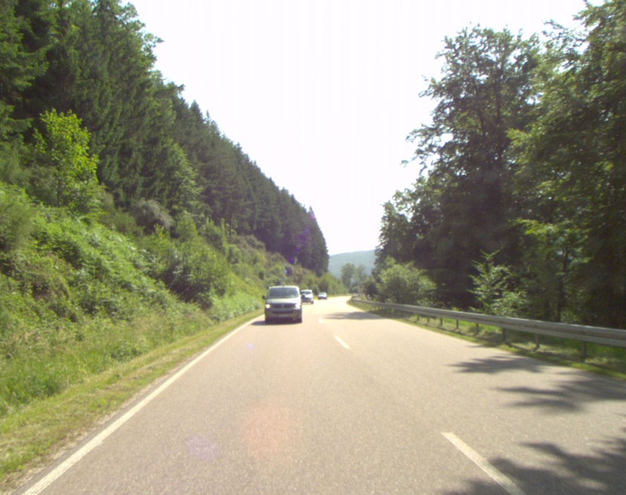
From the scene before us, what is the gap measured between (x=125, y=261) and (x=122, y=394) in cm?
1716

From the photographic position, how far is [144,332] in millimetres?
14774

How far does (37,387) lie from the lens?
7.97 metres

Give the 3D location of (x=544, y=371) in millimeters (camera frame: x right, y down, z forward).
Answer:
(4520, 2484, 10162)

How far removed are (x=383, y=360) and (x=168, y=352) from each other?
21.5ft

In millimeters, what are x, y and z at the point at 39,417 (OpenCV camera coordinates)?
(-3958, 2429, 6738)

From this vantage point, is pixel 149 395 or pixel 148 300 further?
pixel 148 300

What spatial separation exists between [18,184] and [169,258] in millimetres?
8770

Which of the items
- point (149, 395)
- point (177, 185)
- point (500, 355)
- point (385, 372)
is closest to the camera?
point (149, 395)

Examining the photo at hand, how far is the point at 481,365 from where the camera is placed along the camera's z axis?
11.1 metres

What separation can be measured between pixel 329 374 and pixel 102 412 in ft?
14.6

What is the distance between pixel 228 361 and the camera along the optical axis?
1218 cm

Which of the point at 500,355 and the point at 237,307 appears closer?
the point at 500,355

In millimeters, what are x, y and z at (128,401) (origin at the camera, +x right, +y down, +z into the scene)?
(-3017, 2490, 7746)

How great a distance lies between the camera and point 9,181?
21.2m

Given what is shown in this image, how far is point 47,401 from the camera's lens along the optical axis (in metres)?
8.29

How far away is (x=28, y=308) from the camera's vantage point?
46.9 ft

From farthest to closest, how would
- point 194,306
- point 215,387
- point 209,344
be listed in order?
point 194,306 > point 209,344 > point 215,387

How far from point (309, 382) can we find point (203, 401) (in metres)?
2.12

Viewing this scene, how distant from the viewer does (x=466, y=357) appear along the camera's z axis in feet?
40.6

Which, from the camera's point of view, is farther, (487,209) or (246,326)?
(487,209)

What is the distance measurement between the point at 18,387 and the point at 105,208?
25.8 m

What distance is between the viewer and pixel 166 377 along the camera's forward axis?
994 centimetres
